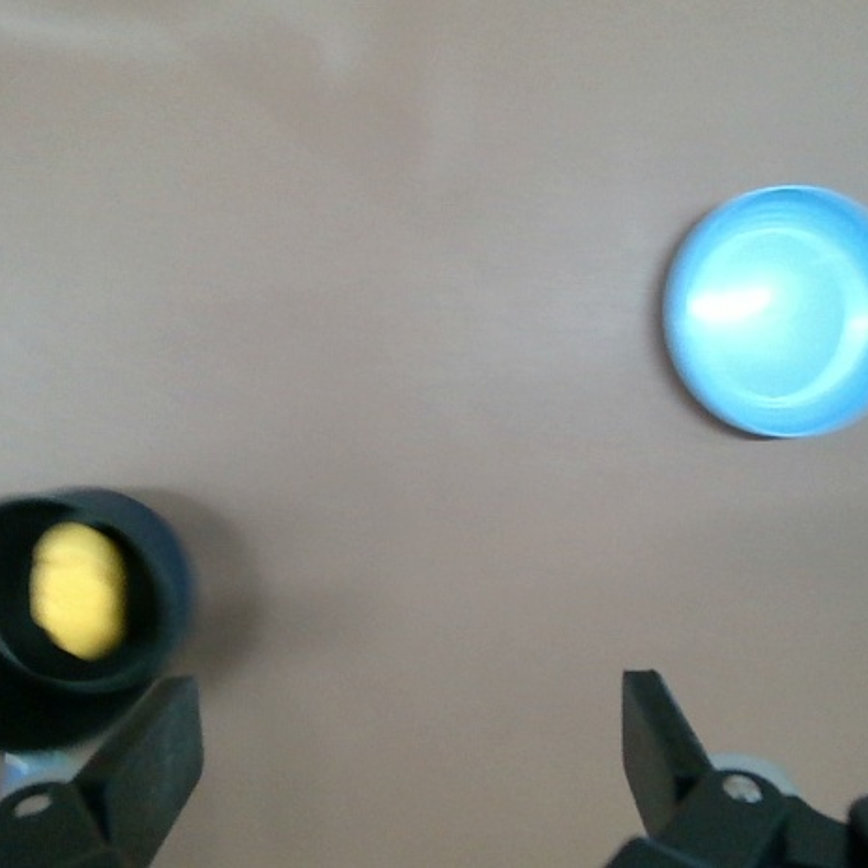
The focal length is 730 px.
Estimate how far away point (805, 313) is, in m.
0.583
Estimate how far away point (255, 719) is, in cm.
56.1
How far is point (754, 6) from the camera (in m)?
0.580
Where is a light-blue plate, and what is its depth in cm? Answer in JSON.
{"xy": [790, 302], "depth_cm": 58.2}
